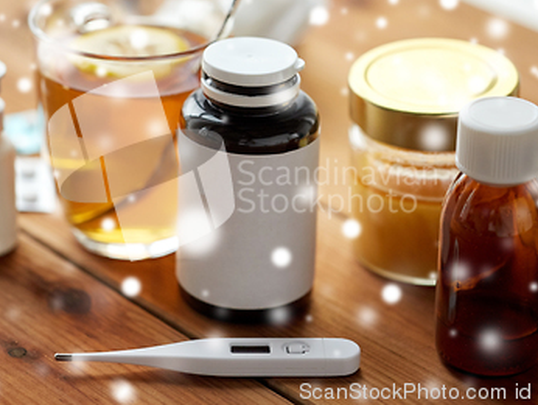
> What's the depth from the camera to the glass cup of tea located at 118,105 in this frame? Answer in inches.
23 in
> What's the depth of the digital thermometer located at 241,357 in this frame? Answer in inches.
22 in
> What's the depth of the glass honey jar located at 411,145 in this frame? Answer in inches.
23 in
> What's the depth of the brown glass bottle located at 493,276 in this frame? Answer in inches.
22 in
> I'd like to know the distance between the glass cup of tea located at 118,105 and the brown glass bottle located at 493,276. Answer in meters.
0.17 m
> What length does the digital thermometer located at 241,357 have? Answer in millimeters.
122 mm
